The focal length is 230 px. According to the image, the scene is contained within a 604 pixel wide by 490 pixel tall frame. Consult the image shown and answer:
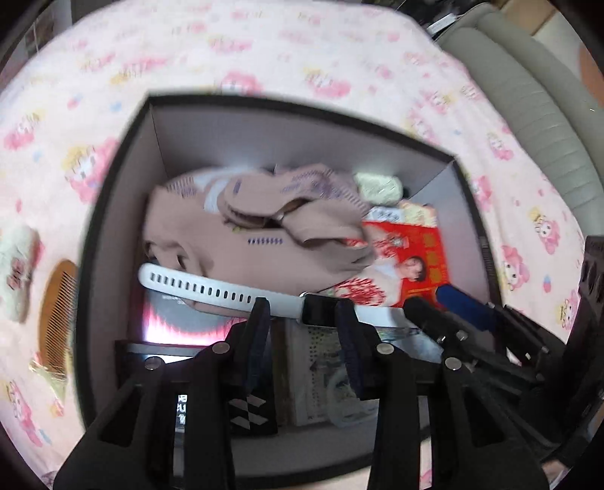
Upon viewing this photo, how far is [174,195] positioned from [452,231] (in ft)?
0.90

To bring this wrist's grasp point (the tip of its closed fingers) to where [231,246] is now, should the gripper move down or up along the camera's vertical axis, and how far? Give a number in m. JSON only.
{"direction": "up", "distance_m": 0.035}

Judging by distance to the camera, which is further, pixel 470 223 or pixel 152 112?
pixel 470 223

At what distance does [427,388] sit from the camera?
0.199ft

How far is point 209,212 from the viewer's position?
15.9 cm

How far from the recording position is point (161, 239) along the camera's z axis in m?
0.13

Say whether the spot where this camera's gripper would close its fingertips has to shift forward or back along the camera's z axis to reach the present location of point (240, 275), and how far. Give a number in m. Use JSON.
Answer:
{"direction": "forward", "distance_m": 0.022}

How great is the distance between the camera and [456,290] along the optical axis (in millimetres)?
155

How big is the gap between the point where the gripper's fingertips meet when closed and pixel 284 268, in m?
0.04

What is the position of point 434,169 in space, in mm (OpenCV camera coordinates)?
(140, -80, 204)

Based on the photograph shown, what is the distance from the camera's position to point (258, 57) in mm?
294

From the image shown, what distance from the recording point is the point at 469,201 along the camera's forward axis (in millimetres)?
195

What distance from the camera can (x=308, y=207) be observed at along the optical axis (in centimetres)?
16.7

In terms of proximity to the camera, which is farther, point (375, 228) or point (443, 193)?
point (443, 193)

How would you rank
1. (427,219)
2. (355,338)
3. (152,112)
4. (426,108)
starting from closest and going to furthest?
1. (355,338)
2. (152,112)
3. (427,219)
4. (426,108)

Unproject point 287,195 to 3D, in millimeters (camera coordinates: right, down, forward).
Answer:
(-10, -40, 175)

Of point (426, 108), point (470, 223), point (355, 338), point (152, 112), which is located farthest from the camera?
point (426, 108)

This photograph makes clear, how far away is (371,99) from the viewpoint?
33.4 cm

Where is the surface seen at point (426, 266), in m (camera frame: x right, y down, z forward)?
(0.126, 0.020, 0.207)

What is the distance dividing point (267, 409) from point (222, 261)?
0.353ft

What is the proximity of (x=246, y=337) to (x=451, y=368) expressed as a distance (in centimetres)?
7.8

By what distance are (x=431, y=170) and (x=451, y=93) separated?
460 millimetres

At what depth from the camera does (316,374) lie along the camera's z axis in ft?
0.50

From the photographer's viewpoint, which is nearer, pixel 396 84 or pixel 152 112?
pixel 152 112

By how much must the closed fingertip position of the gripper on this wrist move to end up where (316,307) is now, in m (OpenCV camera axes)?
(0.012, 0.008, 0.029)

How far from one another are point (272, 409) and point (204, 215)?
145mm

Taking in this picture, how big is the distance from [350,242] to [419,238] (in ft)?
0.31
